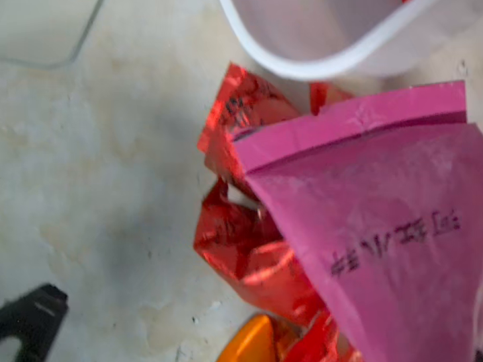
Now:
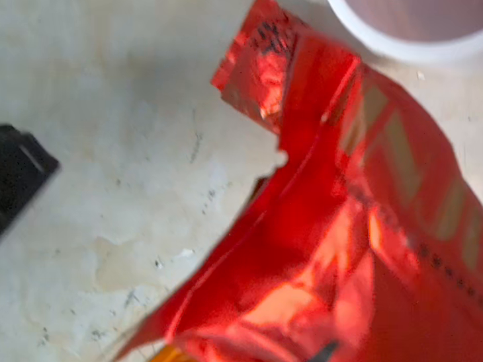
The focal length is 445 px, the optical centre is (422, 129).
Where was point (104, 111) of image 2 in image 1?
[126, 192]
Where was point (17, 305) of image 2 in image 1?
out of view
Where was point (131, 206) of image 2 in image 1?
[163, 272]
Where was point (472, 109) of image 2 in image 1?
hidden
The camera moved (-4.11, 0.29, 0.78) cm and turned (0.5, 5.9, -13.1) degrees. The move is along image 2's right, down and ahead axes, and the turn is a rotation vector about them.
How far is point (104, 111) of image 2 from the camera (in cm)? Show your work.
Match in image 1: (126, 192)
Lens distortion: small
Corrected for the turn = (126, 192) rotated by (-0.5, -5.9, 13.1) degrees = (47, 121)
Disparity in x = 47 - 104 = -57 px
Pixels from centre = 47 - 422 = -375 px
Depth = (focal length × move right - pixels from centre × move ahead) / disparity = (445 × (-4.11) - (-375) × 0.78) / (-57) = (-1828.95 - (-292.5)) / (-57) = -1536.45 / (-57) = 27.0 cm
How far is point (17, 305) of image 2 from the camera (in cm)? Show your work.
Match in image 1: out of view, so can't triangulate
Depth ≈ 26.7 cm
